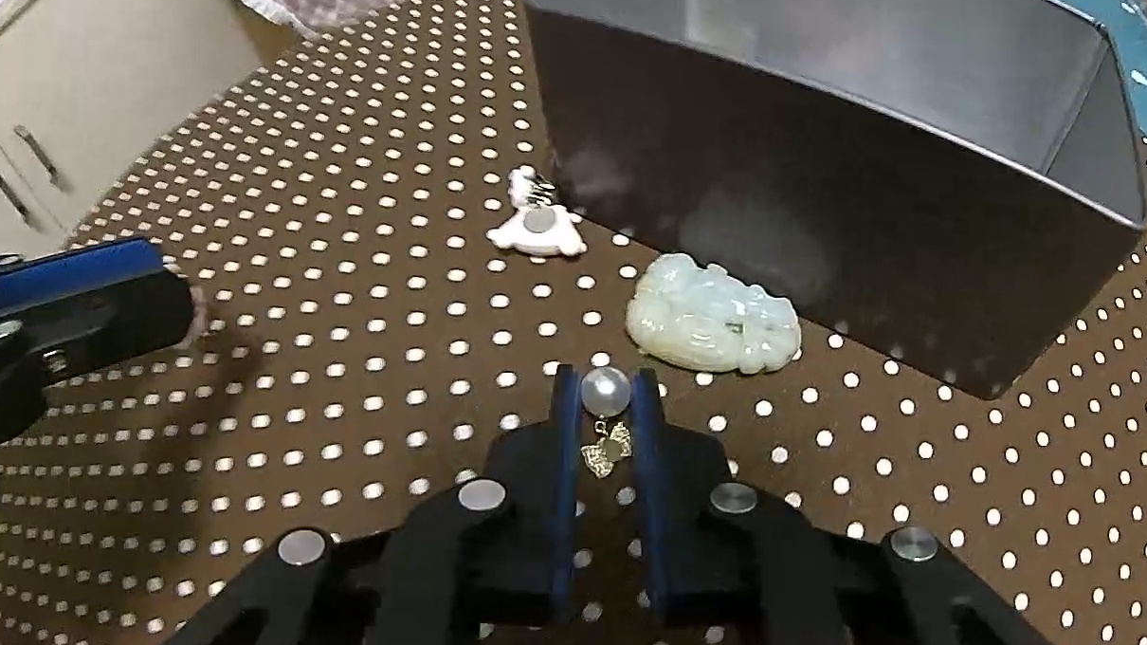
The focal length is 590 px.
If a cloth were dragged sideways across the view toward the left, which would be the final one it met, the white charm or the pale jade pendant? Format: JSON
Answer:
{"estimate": "the white charm"}
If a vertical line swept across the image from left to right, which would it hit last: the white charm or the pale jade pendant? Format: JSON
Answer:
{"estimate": "the pale jade pendant"}
